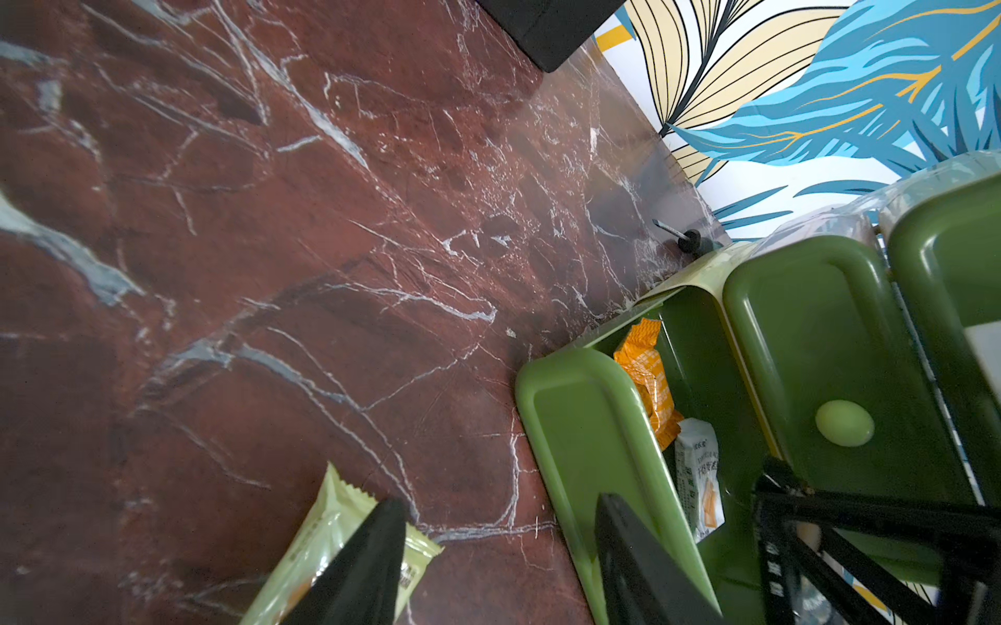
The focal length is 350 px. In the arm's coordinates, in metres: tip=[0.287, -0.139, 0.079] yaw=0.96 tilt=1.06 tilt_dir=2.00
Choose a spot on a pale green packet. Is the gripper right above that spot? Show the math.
Pale green packet: at (324, 535)
Going straight down, the gripper lands at: (386, 493)
Error right in the image ≈ -0.028 m
Error up in the image ≈ -0.009 m
Image right, in the arm's axes = (cos(yaw), sin(yaw)) = (cos(0.96), sin(0.96)) = (0.574, 0.819)
Image up, in the arm's axes = (-sin(yaw), cos(yaw)) = (-0.819, 0.574)
Move = error right × image right + error up × image up = -0.028 × (0.574, 0.819) + (-0.009) × (-0.819, 0.574) = (-0.009, -0.028) m
Goal = tip + move = (0.287, -0.139) + (-0.009, -0.028) = (0.278, -0.167) m
Distance to move = √((-0.009)² + (-0.028)²) = 0.029 m
Lined up (within 0.02 m)? 0.029 ≥ 0.02, so no
